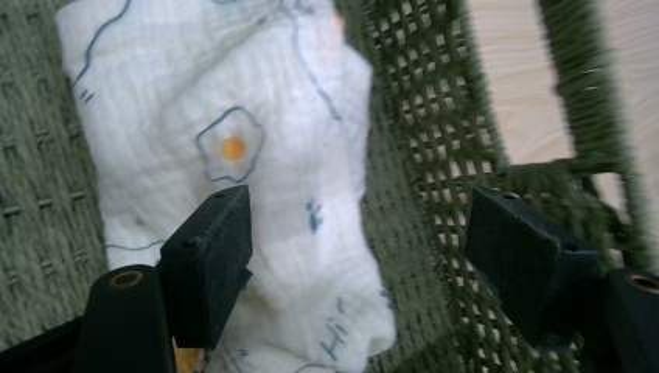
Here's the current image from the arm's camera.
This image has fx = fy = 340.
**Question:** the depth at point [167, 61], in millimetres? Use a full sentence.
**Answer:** Point [167, 61] appears at a camera distance of 135 millimetres.

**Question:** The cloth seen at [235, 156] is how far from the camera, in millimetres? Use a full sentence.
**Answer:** The distance from the camera to the cloth seen at [235, 156] is 130 millimetres.

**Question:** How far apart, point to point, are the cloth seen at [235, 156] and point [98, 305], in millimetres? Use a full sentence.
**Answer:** The Euclidean distance from the cloth seen at [235, 156] to point [98, 305] measures 79 millimetres.

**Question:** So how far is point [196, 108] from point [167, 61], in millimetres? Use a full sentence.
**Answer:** The distance of point [196, 108] from point [167, 61] is about 25 millimetres.

